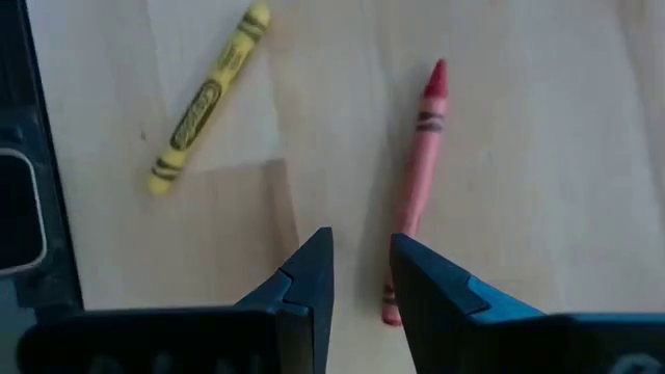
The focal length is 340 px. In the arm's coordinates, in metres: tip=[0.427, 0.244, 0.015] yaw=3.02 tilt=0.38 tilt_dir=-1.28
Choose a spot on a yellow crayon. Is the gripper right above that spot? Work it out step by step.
Yellow crayon: at (209, 99)
Where the gripper would land: (374, 237)
Offset right in the image ~ -0.060 m
Offset up in the image ~ 0.050 m
Image right, in the arm's axes = (cos(yaw), sin(yaw)) = (cos(3.02), sin(3.02)) = (-0.993, 0.121)
Image up, in the arm's axes = (-sin(yaw), cos(yaw)) = (-0.121, -0.993)
Move = offset right * image right + offset up * image up = -0.060 * (-0.993, 0.121) + 0.050 * (-0.121, -0.993) = (0.054, -0.057) m
Goal = tip + move = (0.427, 0.244) + (0.054, -0.057) = (0.481, 0.187) m
Length of the move = sqrt(0.054**2 + (-0.057)**2) = 0.079 m
Lined up (within 0.02 m)? 0.079 >= 0.02, so no
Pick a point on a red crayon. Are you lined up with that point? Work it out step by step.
Red crayon: at (418, 171)
Where the gripper would land: (374, 237)
Offset right in the image ~ 0.015 m
Offset up in the image ~ 0.024 m
Image right, in the arm's axes = (cos(yaw), sin(yaw)) = (cos(3.02), sin(3.02)) = (-0.993, 0.121)
Image up, in the arm's axes = (-sin(yaw), cos(yaw)) = (-0.121, -0.993)
Move = offset right * image right + offset up * image up = 0.015 * (-0.993, 0.121) + 0.024 * (-0.121, -0.993) = (-0.018, -0.022) m
Goal = tip + move = (0.427, 0.244) + (-0.018, -0.022) = (0.409, 0.222) m
Length of the move = sqrt((-0.018)**2 + (-0.022)**2) = 0.028 m
Lined up (within 0.02 m)? 0.028 >= 0.02, so no
